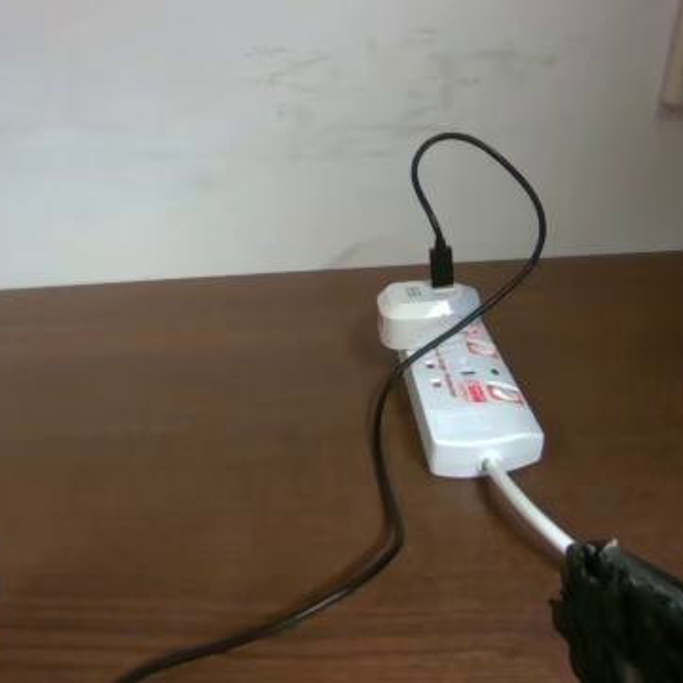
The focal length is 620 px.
Prompt: how far forward must the claw go to be level with the white adapter at pixel (479, 425)
1) 22.8 cm
2) 38.2 cm
Response: 1

Prompt: In the left-right direction, how far is the white adapter at pixel (479, 425) from the fingers?
1) left 11.1 cm
2) right 11.1 cm
Response: 2

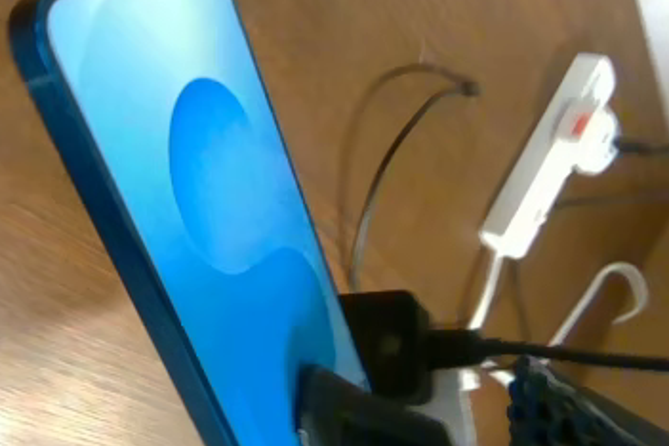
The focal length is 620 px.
Prompt: how far forward must the claw go to be level with the phone
1) 2.9 cm
2) 1.2 cm
3) 1.9 cm
4) 4.5 cm
Response: 4

Prompt: In the left-right direction, how far is the phone from the fingers?
Response: Left 2.0 cm

